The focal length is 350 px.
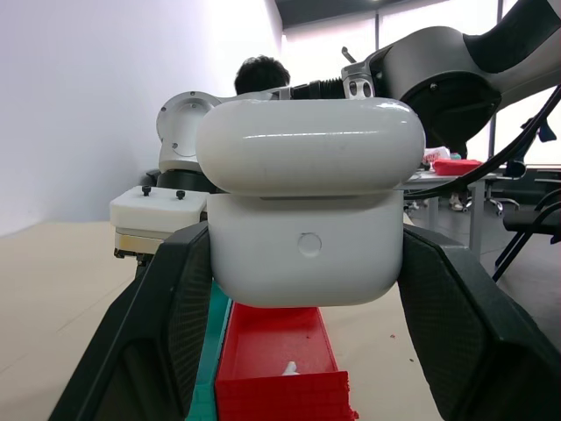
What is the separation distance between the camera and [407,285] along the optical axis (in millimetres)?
90

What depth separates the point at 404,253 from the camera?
0.298 ft

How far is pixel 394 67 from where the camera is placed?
0.239m

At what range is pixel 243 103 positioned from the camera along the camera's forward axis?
78mm

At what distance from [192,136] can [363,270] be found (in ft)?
0.690

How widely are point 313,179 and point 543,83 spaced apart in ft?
0.831

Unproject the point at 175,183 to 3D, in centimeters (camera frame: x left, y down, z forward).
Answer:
(7.4, -2.1, 24.6)

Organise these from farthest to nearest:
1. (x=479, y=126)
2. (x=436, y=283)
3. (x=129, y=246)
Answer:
(x=479, y=126) > (x=129, y=246) > (x=436, y=283)

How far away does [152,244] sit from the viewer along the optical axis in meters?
0.185

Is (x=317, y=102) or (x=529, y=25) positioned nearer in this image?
(x=317, y=102)

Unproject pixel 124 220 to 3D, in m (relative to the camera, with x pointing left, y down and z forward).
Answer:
(0.081, 0.004, 0.180)

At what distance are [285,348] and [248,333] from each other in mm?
38

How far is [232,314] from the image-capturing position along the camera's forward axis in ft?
0.919

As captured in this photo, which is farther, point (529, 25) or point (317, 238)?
point (529, 25)

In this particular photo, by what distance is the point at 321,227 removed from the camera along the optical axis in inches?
3.31

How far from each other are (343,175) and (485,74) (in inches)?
8.42

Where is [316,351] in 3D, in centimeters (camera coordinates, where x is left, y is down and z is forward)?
(-2.9, 11.2, 27.9)

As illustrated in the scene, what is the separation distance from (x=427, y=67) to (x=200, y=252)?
20.9cm

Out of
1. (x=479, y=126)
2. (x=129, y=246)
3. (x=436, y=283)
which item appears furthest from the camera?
(x=479, y=126)

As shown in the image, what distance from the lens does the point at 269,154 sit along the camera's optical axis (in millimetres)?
74

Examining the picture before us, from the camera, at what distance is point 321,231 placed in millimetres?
84

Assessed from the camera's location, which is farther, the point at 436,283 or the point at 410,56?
the point at 410,56
